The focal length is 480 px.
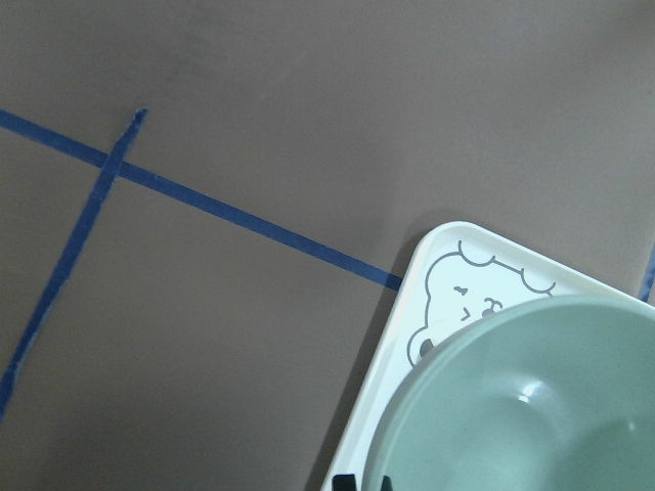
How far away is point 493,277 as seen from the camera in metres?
0.351

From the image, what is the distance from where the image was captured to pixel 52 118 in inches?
11.45

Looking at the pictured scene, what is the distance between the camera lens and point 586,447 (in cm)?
20.0

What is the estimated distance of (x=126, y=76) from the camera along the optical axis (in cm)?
30.1

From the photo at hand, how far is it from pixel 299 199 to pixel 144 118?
11.1 cm

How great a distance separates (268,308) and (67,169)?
0.152m

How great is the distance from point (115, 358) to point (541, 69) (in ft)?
1.209

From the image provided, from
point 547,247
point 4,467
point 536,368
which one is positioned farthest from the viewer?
point 547,247

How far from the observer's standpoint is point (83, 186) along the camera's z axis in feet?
0.964

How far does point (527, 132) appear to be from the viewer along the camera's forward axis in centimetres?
36.2

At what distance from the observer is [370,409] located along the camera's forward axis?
0.325m

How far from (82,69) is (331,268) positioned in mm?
201

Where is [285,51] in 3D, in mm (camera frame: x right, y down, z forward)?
(-29, -134, 323)

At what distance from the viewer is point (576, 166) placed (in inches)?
14.60

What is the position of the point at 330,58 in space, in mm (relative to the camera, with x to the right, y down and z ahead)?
(1, -131, 330)

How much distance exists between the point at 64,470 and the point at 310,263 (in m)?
0.197

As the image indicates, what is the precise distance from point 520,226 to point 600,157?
92 millimetres

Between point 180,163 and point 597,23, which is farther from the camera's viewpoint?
point 597,23

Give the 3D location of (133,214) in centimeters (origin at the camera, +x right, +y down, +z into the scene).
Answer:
(-12.2, -2.1, 29.9)

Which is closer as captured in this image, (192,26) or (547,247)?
(192,26)

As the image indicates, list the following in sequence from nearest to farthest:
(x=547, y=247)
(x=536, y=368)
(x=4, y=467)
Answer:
(x=536, y=368)
(x=4, y=467)
(x=547, y=247)

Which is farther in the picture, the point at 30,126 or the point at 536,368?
the point at 30,126

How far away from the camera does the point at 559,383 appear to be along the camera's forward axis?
7.77 inches
